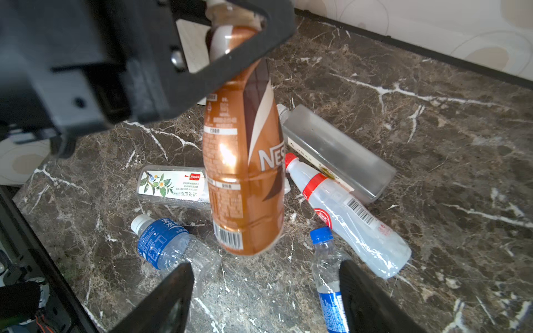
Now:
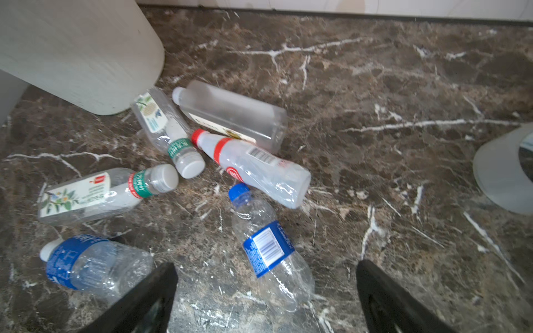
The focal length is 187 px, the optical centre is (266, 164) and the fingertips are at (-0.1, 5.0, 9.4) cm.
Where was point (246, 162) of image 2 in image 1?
[342, 212]
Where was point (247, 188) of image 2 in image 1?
[331, 233]
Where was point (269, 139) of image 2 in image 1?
[372, 197]
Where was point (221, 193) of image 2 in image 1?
[297, 223]
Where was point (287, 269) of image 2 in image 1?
out of view
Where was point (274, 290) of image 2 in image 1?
out of view
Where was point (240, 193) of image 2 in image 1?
[325, 239]
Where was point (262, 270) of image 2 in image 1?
[341, 331]
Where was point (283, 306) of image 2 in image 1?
out of view
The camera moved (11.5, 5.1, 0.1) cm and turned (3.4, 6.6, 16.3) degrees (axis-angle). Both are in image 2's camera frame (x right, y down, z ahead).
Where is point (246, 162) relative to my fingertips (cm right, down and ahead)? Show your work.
Match in image 1: (342, 212)
Lens distortion: small
Without the rotation = (342, 212) rotated by (-3.4, -6.6, -16.3) degrees = (330, 202)
Disparity in x = 330 - 246 = 84 px
Pixels from centre = 330 - 266 = 64 px
Depth = (focal length * move right - pixels from centre * move ahead) / disparity = (187 * 11.5 - 64 * 0.1) / 84 = (2150.5 - 6.4) / 84 = 2144.1 / 84 = 25.5 cm
Right of the camera = (x - centre x) * depth / focal length = (246 - 266) * 25.5 / 187 = -2.7 cm
Down from the camera = (y - centre y) * depth / focal length = (162 - 164) * 25.5 / 187 = -0.3 cm
From the fingertips = (right, down, depth) - fingertips = (-2.7, -0.3, 25.5) - (-0.1, 5.0, 9.4) = (-2.6, -5.3, 16.1) cm
Between the fingers? no
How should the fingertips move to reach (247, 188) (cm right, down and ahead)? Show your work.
Match in image 1: (331, 233)
Lens distortion: small
Without the rotation = (331, 233) rotated by (-3.4, -6.6, -16.3) degrees = (327, 225)
Disparity in x = 327 - 247 = 80 px
Pixels from centre = 327 - 266 = 61 px
Depth = (focal length * move right - pixels from centre * move ahead) / disparity = (187 * 11.5 - 61 * 0.1) / 80 = (2150.5 - 6.1) / 80 = 2144.4 / 80 = 26.8 cm
Right of the camera: about -2.7 cm
Down from the camera: about 3.2 cm
From the fingertips = (right, down, depth) - fingertips = (-2.7, 3.2, 26.8) - (-0.1, 5.0, 9.4) = (-2.6, -1.8, 17.4) cm
Between the fingers? no
